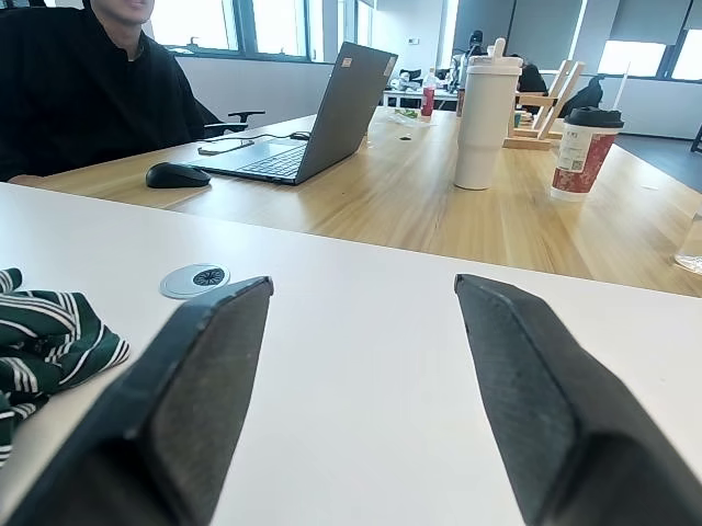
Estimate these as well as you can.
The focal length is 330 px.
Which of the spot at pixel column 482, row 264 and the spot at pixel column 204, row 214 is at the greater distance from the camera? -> the spot at pixel column 204, row 214
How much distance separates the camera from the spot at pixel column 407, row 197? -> 23.0 in
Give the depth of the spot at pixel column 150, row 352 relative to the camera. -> 2.4 in
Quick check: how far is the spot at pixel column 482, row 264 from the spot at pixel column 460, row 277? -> 11.1 in
